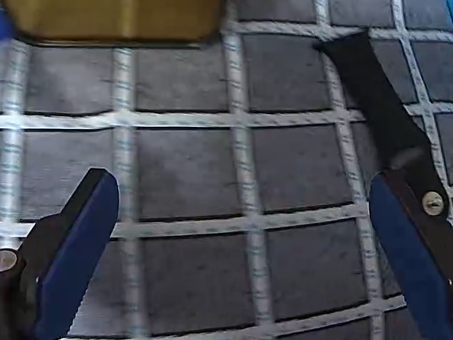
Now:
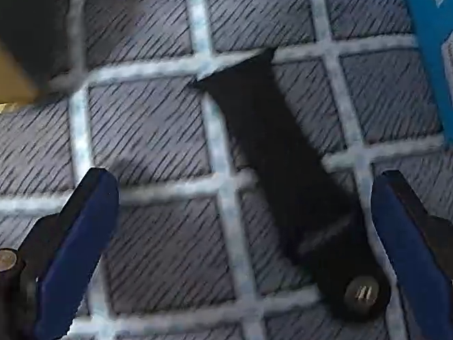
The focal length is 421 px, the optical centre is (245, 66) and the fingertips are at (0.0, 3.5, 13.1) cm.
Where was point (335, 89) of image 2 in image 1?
[409, 62]
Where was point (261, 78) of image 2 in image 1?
[365, 46]
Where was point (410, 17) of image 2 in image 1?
[452, 21]
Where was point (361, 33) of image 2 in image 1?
[423, 27]
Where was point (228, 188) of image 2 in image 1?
[343, 120]
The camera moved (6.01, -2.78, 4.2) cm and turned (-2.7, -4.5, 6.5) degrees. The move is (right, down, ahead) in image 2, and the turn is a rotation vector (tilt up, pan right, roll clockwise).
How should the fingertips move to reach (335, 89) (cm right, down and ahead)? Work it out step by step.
Same point in image 1: (409, 62)
Lens distortion: too large to triangulate
Depth ≈ 13.8 cm
Right of the camera = (x - centre x) · depth / focal length = (335 - 245) · 13.8 / 421 = 3.0 cm
Down from the camera = (y - centre y) · depth / focal length = (89 - 66) · 13.8 / 421 = 0.8 cm
Offset = (right, down, depth) - fingertips = (3.0, 0.8, 13.8) - (0.0, 3.5, 13.1) = (3.0, -2.7, 0.7) cm
Between the fingers? no
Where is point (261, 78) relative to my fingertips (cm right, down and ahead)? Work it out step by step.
Same point in image 1: (365, 46)
Lens distortion: small
Corrected for the turn = (365, 46) rotated by (2.7, 4.5, -6.5) degrees = (398, 10)
Disparity in x = 398 - 261 = 137 px
Pixels from centre = 398 - 245 = 153 px
Depth = (focal length · move right - pixels from centre · move ahead) / disparity = (421 · 6.01 - 153 · 4.2) / 137 = (2530.21 - 642.6) / 137 = 1887.61 / 137 = 13.8 cm
Right of the camera = (x - centre x) · depth / focal length = (261 - 245) · 13.8 / 421 = 0.5 cm
Down from the camera = (y - centre y) · depth / focal length = (78 - 66) · 13.8 / 421 = 0.4 cm
Offset = (right, down, depth) - fingertips = (0.5, 0.4, 13.8) - (0.0, 3.5, 13.1) = (0.5, -3.1, 0.7) cm
Between the fingers? no
